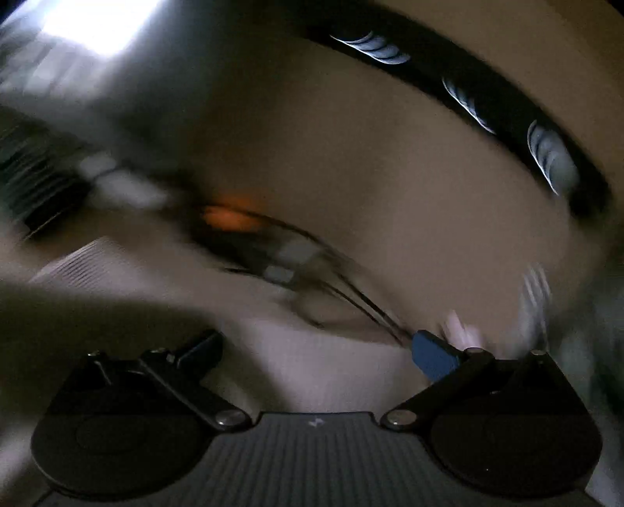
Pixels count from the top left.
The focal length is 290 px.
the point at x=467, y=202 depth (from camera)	32 centimeters
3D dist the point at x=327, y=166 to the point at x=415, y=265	17 centimeters
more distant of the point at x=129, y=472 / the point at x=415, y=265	the point at x=415, y=265
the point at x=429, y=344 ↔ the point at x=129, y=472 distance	11 centimeters
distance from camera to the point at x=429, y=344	11 centimeters
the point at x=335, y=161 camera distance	34 centimeters
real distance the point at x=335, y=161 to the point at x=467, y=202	17 centimeters
